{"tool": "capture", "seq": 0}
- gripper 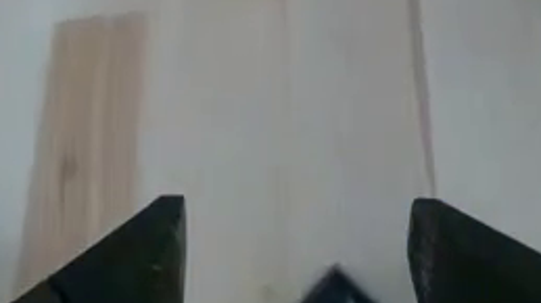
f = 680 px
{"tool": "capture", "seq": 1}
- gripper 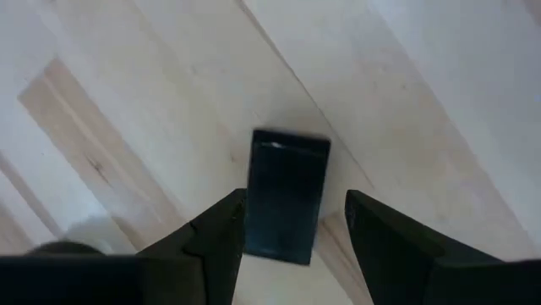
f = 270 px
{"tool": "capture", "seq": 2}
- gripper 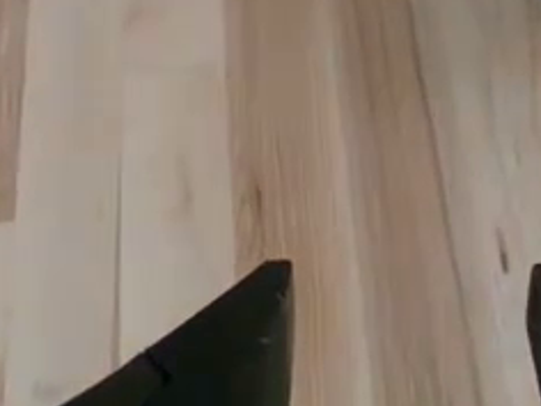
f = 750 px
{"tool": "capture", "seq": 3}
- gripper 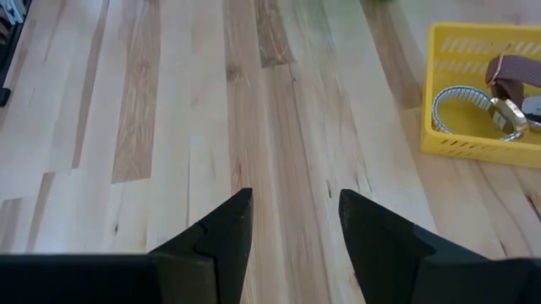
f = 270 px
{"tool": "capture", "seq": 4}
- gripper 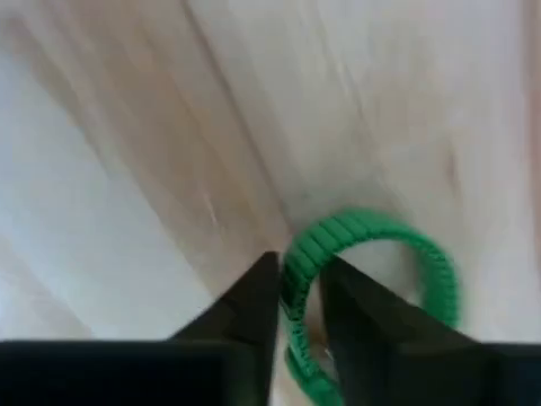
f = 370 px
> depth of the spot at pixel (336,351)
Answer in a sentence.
It's 0.089 meters away.
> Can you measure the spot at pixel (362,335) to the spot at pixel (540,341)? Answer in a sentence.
It's about 0.131 meters.
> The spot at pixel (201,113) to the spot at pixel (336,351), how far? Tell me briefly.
0.069 meters
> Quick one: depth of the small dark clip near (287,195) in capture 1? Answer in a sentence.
It's about 0.122 meters away.
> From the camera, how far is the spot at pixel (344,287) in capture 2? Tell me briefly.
0.259 meters or so.
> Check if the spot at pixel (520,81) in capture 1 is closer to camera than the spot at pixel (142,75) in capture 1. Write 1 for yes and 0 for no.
1
